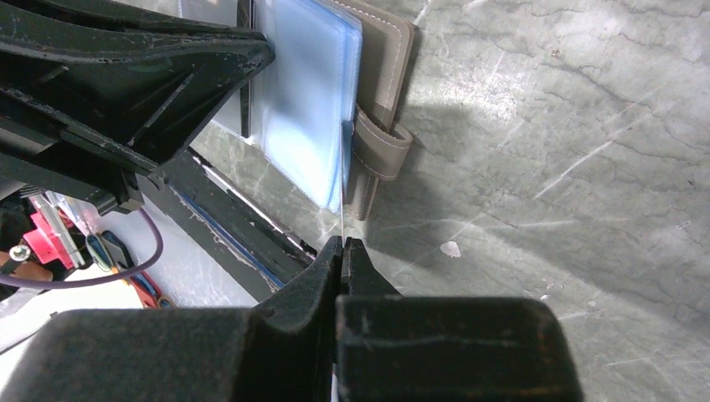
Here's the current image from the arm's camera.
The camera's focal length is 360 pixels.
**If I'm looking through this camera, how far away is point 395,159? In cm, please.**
15.2 cm

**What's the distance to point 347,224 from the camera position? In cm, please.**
21.4 cm

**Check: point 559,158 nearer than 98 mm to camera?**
no

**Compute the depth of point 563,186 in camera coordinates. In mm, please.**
127 mm

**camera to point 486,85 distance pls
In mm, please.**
128 mm

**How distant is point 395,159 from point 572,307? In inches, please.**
3.7 in

